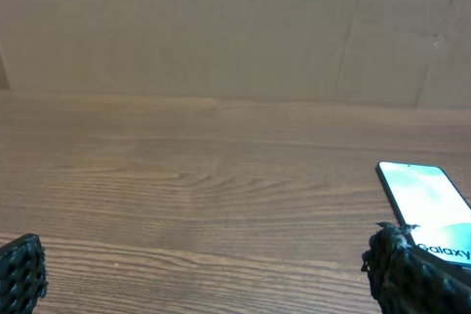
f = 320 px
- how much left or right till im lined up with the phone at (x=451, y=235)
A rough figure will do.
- 0.24 m to the right.
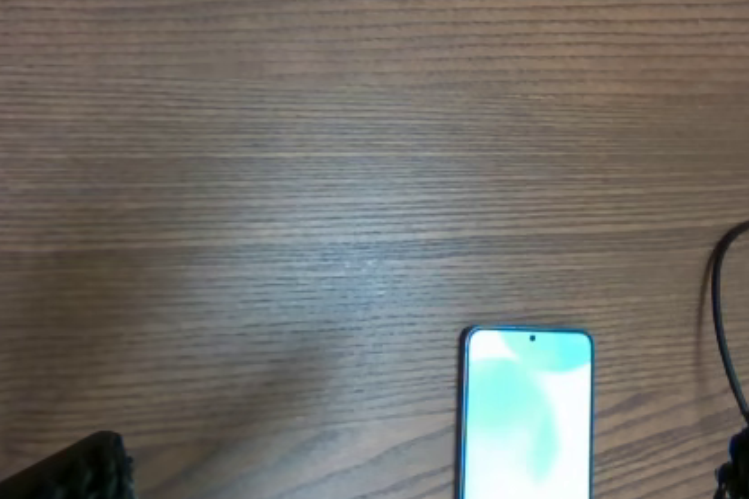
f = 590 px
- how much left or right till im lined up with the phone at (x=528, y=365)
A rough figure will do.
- 0.06 m to the right.
